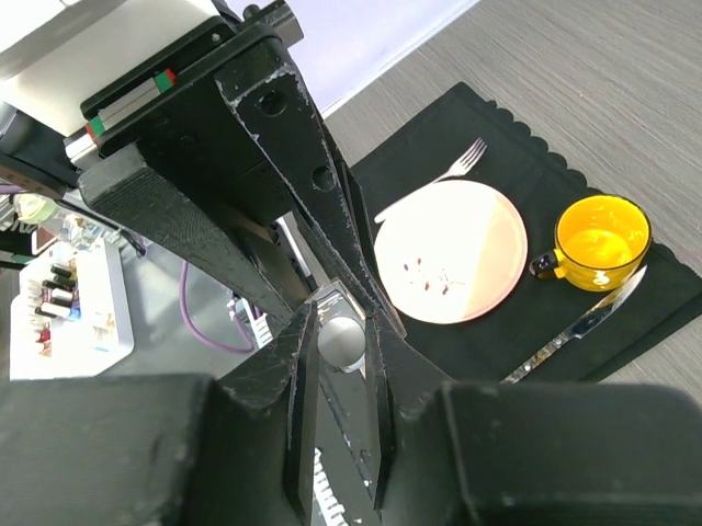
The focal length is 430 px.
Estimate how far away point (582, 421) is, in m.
0.03
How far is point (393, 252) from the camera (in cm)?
62.2
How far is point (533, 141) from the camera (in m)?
0.61
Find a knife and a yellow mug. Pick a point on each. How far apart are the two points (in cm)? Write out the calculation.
Knife: pixel (618, 296), depth ≈ 48.8 cm
Yellow mug: pixel (603, 230), depth ≈ 50.5 cm
Offset in the image plane ≈ 7.7 cm
Depth offset = 50.5 - 48.8 = 1.7 cm
Straight-line distance = sqrt(offset in the image plane^2 + depth offset^2) = sqrt(7.7^2 + 1.7^2) = 7.9 cm
